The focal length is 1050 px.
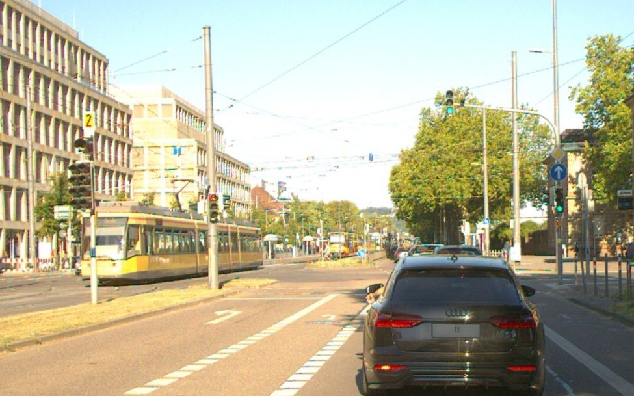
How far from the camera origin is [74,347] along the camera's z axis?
16.0m

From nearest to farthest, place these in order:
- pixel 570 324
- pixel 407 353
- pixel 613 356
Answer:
pixel 407 353 → pixel 613 356 → pixel 570 324

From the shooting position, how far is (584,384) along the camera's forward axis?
11381mm

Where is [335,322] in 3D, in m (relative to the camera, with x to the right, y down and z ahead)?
(0.36, 2.32, 20.58)

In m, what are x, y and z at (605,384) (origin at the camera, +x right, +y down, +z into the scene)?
(3.17, 1.96, 11.24)

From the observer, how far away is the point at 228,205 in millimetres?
36674

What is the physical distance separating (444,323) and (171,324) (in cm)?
1135

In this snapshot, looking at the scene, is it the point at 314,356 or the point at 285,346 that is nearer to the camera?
the point at 314,356

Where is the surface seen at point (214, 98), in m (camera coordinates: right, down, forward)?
(-3.45, -3.24, 36.89)

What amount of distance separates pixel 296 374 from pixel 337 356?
196 centimetres

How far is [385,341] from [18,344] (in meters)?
7.96

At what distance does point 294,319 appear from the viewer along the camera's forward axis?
21.4m

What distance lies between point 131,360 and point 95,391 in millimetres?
2953

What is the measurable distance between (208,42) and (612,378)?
89.4 ft

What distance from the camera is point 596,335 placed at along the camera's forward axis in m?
16.9

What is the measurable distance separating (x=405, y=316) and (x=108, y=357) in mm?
6118

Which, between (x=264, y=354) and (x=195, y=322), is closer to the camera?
(x=264, y=354)

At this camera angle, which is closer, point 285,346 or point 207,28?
point 285,346

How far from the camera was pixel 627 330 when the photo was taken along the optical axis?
18.0 meters

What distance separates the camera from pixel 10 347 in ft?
51.1

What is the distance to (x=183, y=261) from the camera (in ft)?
176

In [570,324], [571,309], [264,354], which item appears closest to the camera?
[264,354]

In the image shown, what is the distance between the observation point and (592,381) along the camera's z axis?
38.0 feet
